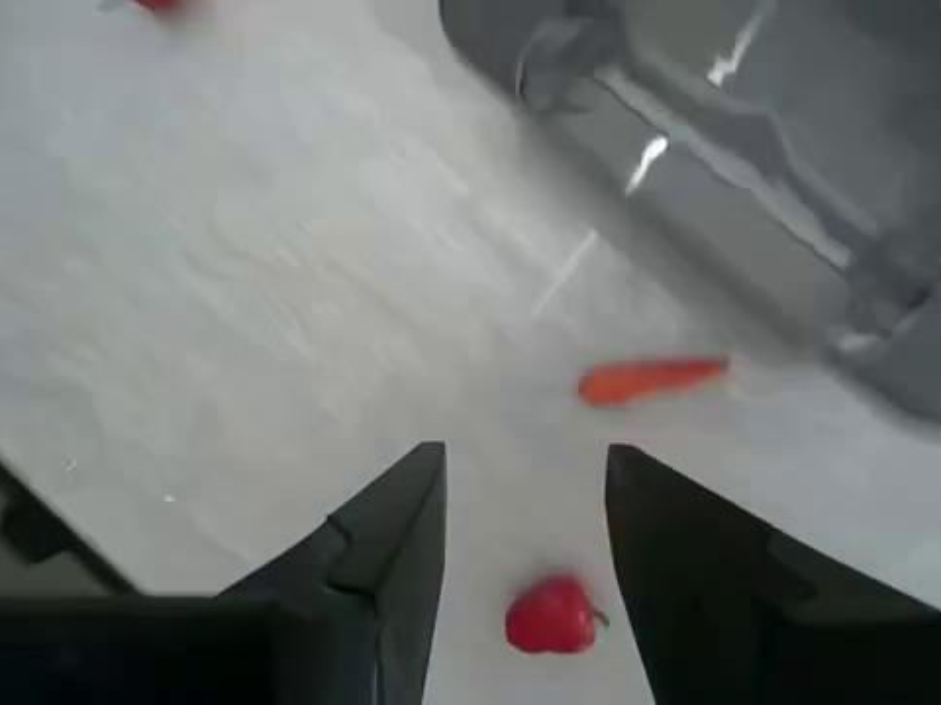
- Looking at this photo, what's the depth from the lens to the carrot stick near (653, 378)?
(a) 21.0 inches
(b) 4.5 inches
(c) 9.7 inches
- (c) 9.7 inches
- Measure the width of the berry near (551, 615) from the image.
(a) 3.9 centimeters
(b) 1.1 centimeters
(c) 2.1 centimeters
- (a) 3.9 centimeters
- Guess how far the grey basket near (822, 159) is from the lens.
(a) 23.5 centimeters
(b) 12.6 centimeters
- (a) 23.5 centimeters
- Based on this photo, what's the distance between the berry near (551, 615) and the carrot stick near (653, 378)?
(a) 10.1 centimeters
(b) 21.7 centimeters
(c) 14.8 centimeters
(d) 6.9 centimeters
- (a) 10.1 centimeters
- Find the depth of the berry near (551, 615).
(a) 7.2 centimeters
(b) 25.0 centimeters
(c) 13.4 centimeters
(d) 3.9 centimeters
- (b) 25.0 centimeters
